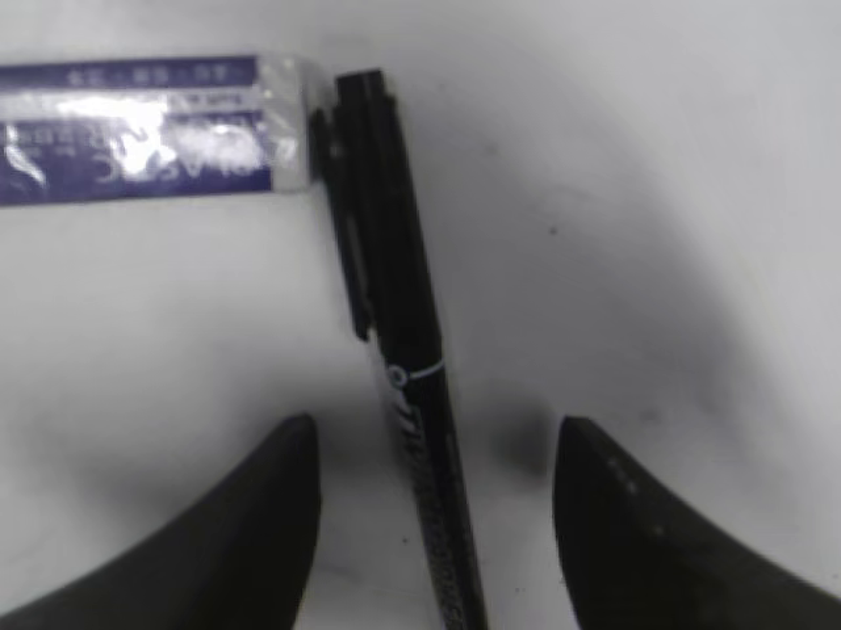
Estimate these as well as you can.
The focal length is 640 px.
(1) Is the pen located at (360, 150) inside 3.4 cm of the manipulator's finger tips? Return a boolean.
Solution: False
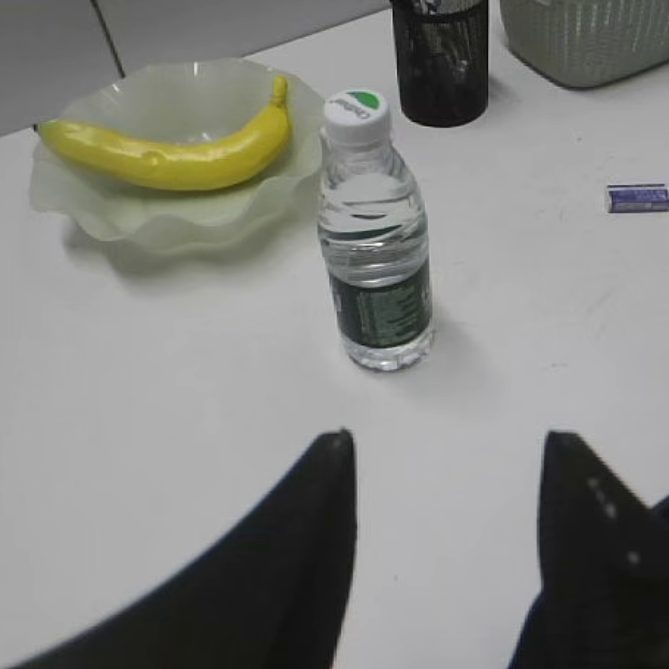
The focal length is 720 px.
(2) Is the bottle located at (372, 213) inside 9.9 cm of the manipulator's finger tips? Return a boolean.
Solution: False
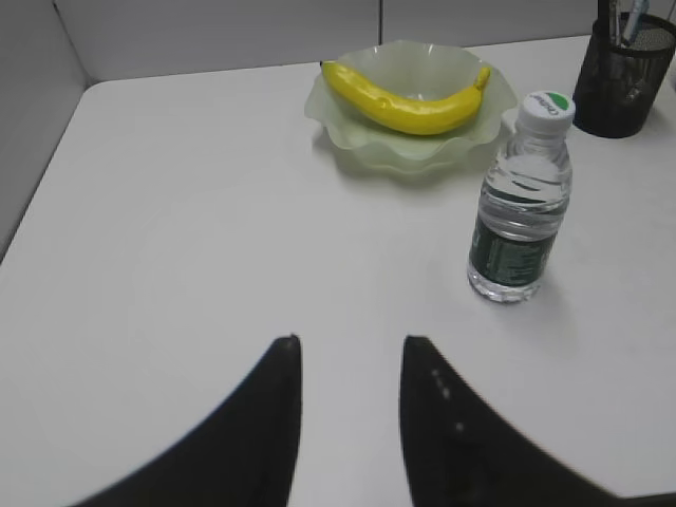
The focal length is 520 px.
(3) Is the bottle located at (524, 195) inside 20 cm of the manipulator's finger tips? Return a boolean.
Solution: False
